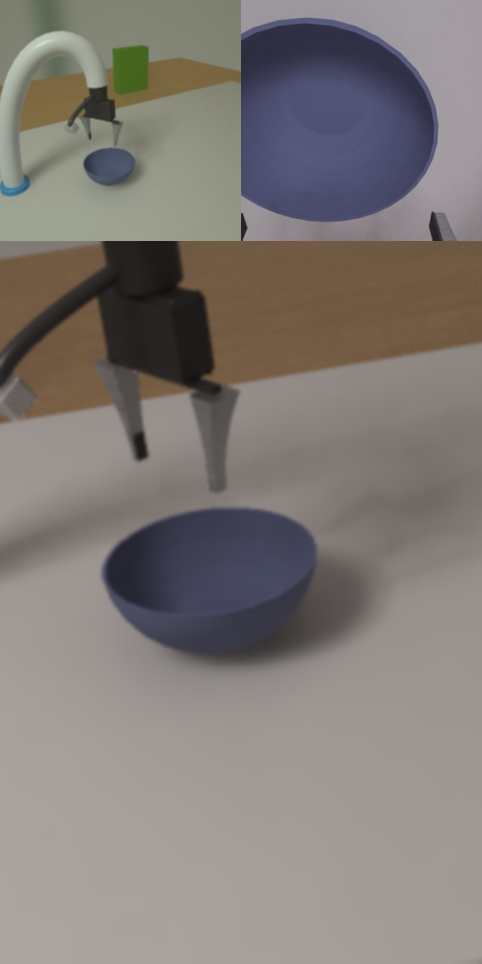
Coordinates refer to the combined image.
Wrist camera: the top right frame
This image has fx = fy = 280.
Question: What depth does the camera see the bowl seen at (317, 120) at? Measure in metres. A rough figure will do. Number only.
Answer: 0.26

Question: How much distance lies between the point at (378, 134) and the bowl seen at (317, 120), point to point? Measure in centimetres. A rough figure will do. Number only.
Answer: 6

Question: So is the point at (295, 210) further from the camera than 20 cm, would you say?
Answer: yep

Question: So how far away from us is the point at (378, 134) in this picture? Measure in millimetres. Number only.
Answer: 257

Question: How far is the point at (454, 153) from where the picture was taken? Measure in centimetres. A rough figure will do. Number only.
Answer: 28

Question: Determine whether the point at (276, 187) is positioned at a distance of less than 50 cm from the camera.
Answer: yep

